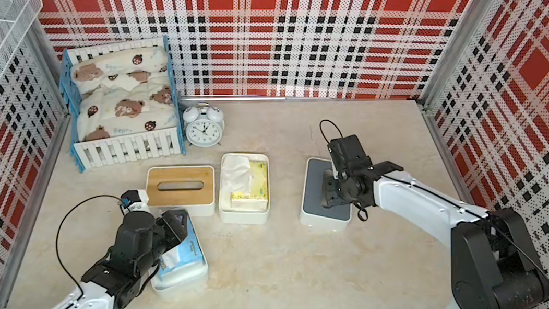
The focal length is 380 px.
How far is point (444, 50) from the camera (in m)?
1.13
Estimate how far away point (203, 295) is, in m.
0.85
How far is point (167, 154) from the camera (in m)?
1.09
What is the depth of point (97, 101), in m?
1.11
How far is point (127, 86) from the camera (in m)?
1.15
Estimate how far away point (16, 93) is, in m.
1.01
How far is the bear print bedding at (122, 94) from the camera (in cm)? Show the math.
True size ≈ 24.0 cm
Endpoints: (116, 53), (129, 134)
Apparent size = √((129 - 116)² + (134 - 53)²) = 82 px
Depth = focal length × true size / apparent size = 380 × 24.0 / 82 = 111.2 cm
